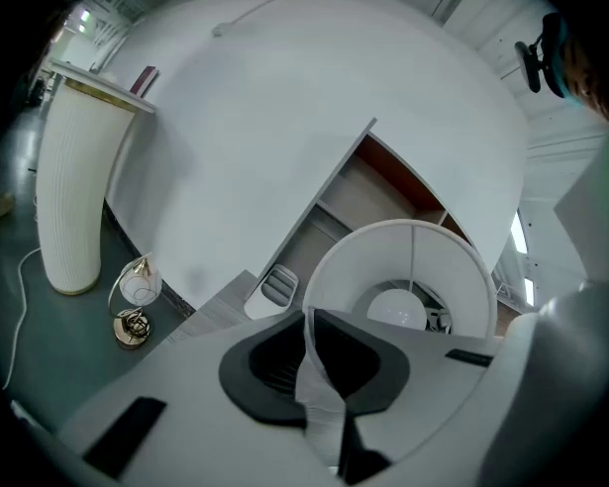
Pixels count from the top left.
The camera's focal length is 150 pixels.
(1) At what distance from the camera does the point at x=196, y=243 appear?
Solution: roughly 51.8cm
(2) Can you estimate how far the point at x=174, y=278 is from the point at x=230, y=200?
Solution: roughly 47.7cm
(3) Determine whether the point at x=380, y=210 is located at a distance greater than 32cm from the camera.
Solution: yes
(4) From the camera's point of view, which is nearer: the point at x=230, y=200 or the point at x=174, y=278?
Solution: the point at x=230, y=200
